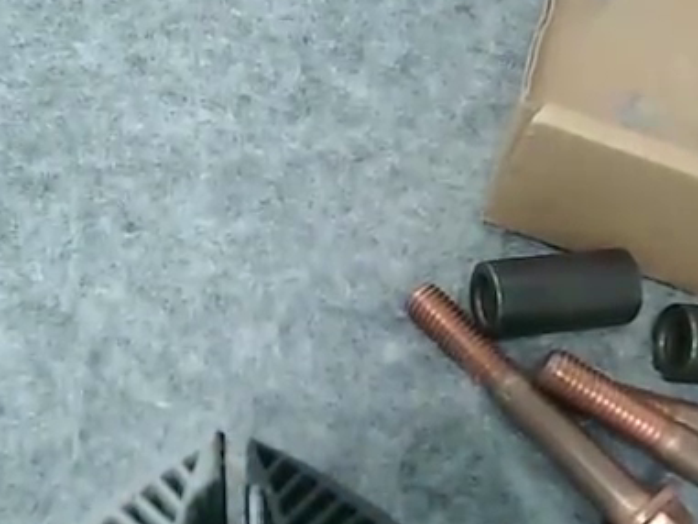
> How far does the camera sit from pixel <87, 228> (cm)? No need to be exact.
20 centimeters
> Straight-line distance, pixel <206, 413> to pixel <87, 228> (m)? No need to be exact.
0.06 meters
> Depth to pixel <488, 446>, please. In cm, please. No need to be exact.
17 centimeters
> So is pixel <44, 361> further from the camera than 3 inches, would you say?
yes
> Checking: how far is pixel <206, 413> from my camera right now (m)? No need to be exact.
0.17 meters
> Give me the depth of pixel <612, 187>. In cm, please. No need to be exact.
18 centimeters
